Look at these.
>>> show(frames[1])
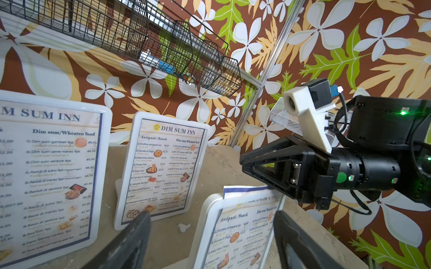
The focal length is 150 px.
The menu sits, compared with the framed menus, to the right in the photo.
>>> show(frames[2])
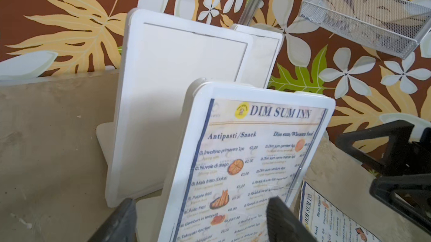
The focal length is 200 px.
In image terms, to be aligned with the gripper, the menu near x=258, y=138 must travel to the left.
